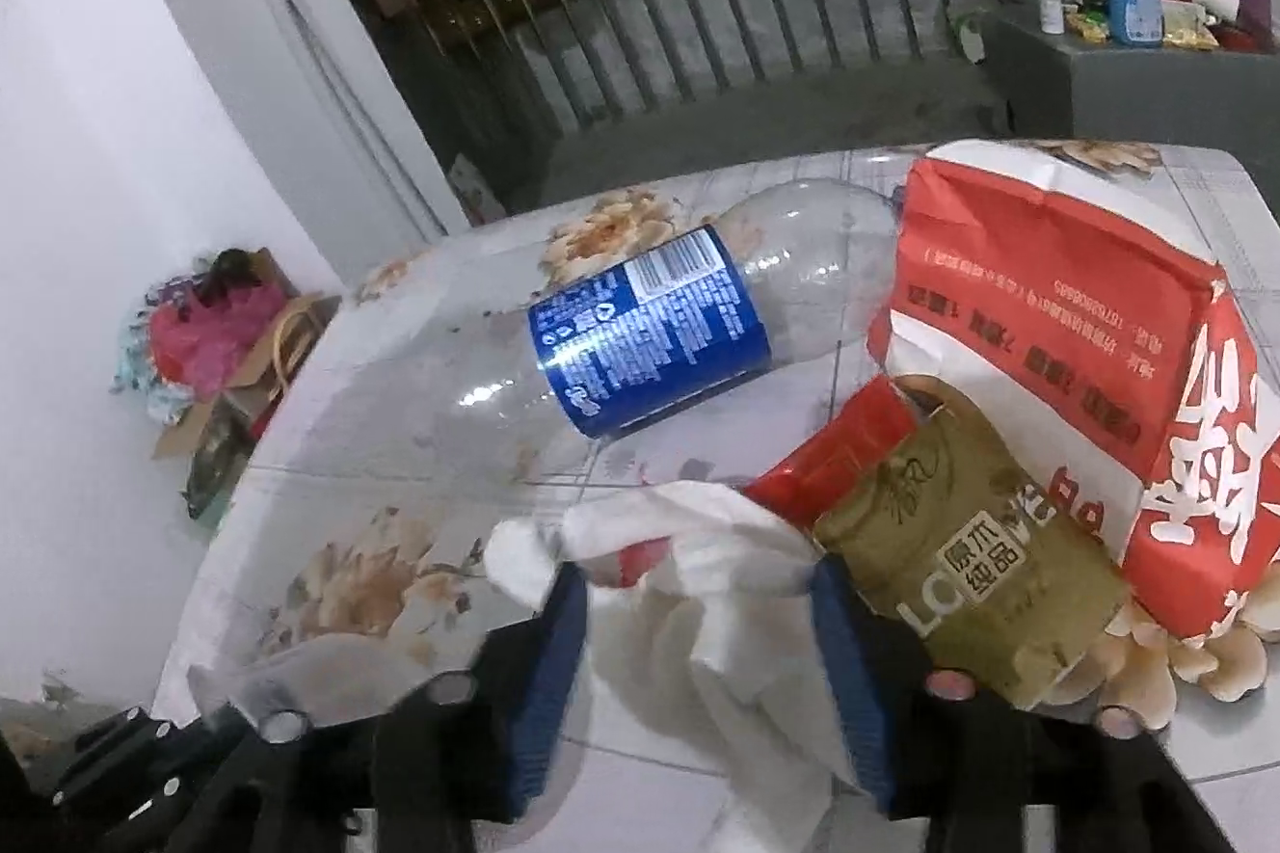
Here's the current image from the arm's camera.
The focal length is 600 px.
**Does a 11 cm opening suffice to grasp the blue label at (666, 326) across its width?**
Yes.

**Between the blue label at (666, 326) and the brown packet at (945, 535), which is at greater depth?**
The blue label.

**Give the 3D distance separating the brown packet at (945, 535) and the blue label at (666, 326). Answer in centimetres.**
11.8 cm.

